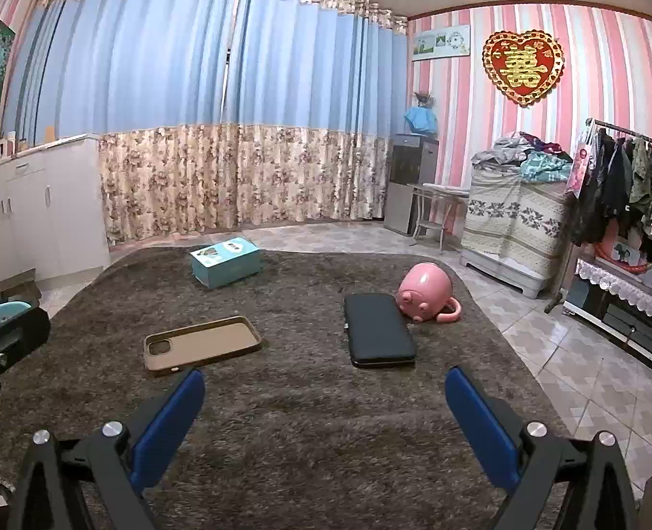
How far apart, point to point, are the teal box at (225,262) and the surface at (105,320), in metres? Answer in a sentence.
I get 0.22 meters.

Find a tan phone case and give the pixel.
(201,343)

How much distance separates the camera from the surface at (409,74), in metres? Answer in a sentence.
That's 2.74 meters.

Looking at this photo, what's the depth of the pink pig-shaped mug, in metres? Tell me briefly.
Somewhere near 0.41 meters.

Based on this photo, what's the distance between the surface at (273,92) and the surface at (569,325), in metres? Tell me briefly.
Roughly 2.88 meters in a straight line.

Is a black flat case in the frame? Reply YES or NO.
YES

